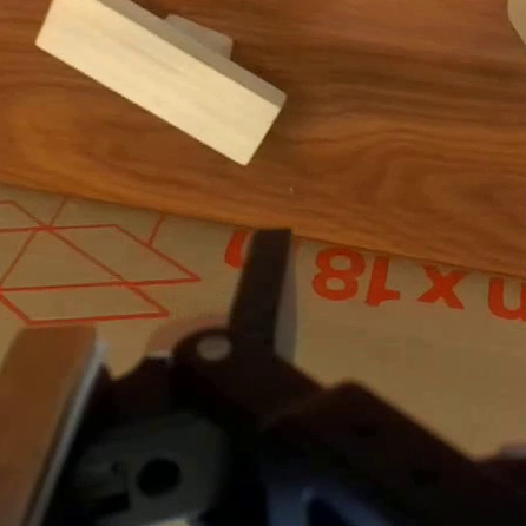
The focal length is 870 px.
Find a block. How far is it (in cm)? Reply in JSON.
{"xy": [105, 33], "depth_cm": 31.4}
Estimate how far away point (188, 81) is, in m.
0.32
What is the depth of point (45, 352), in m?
0.11
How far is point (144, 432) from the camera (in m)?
0.11
